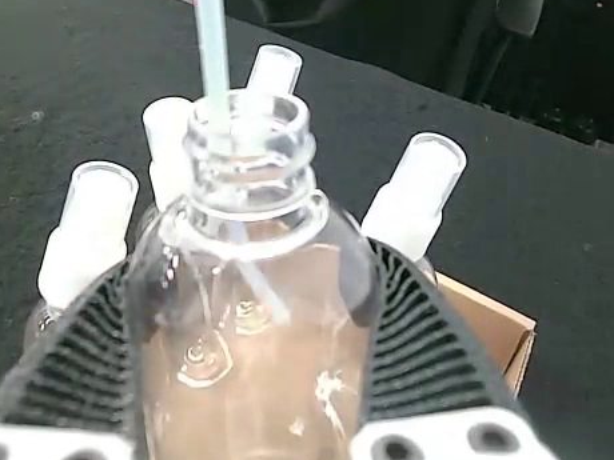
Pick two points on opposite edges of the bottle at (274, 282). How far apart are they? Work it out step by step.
Actual size: about 4.4 cm
Edge pixels: (131, 282), (375, 282)
Apparent size = 375 - 131 = 244 px
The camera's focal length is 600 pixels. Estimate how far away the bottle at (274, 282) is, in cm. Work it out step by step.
Depth = focal length * actual size / apparent size = 600 * 4.4 / 244 = 10.8 cm
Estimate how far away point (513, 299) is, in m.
0.31
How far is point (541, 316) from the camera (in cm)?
30.4
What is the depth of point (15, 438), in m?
0.08
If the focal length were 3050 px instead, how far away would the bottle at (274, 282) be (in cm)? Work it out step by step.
Depth = focal length * actual size / apparent size = 3050 * 4.4 / 244 = 55.0 cm
